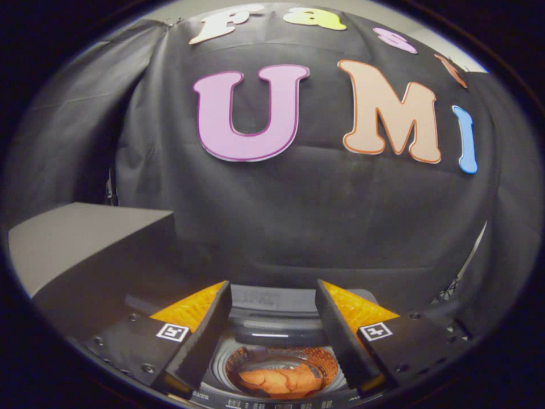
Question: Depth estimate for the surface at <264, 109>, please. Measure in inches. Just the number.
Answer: 15.3

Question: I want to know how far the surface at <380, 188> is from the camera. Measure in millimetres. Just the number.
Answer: 404

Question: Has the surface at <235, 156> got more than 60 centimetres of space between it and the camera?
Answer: No.

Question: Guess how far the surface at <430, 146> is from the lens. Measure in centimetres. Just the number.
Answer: 33.8

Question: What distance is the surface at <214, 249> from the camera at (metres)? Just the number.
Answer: 0.540

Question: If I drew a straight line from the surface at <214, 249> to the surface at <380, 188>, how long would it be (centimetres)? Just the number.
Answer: 50.5

